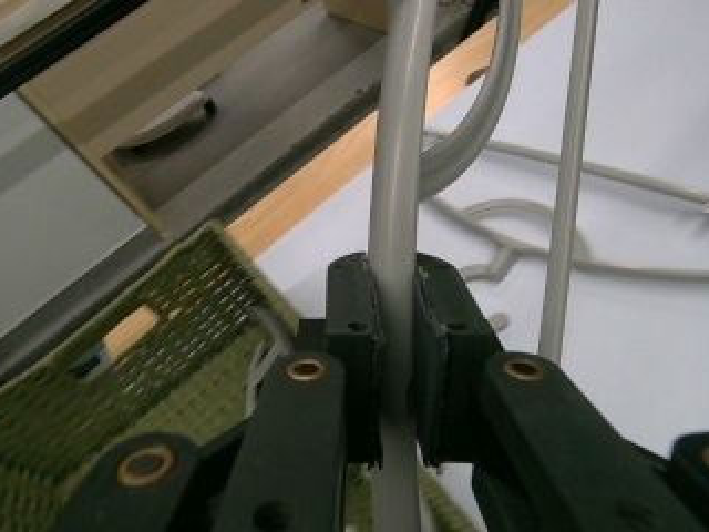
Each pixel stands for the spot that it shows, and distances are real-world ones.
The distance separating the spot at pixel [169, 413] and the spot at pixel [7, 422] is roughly 12 cm.
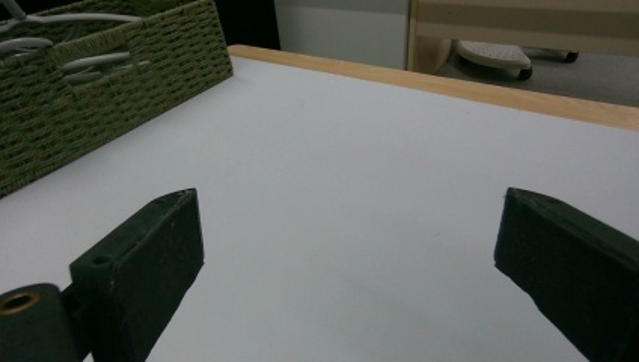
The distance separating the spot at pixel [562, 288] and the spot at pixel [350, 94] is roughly 40 cm.
